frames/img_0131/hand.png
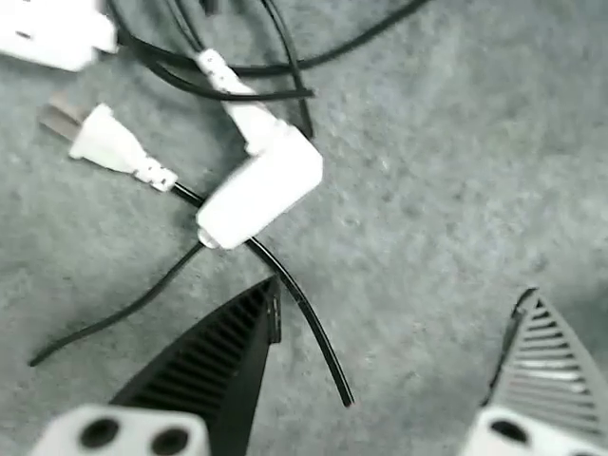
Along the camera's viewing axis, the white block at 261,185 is fifteen centimetres out.
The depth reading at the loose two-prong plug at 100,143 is seventeen centimetres.
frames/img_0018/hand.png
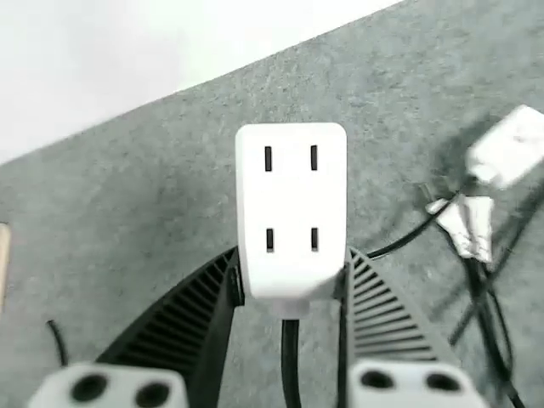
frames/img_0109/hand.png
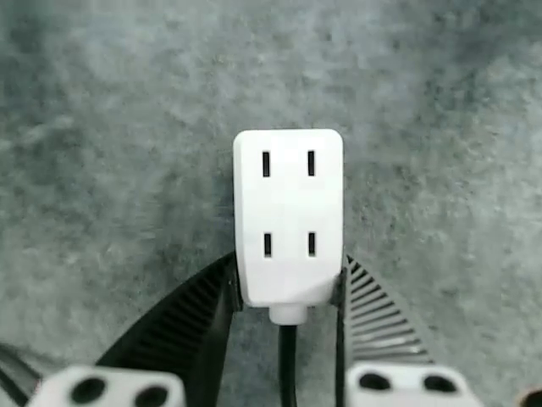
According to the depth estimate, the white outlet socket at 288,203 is eleven centimetres from the camera.
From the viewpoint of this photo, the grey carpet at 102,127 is fourteen centimetres away.
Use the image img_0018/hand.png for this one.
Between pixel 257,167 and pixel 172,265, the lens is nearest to pixel 257,167.
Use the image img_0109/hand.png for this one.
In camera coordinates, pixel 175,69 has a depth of thirteen centimetres.
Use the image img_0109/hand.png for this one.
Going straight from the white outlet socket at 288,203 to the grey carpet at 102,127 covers eight centimetres.
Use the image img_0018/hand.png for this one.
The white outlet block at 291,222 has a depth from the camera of eleven centimetres.
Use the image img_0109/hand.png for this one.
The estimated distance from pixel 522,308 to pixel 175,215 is thirteen centimetres.
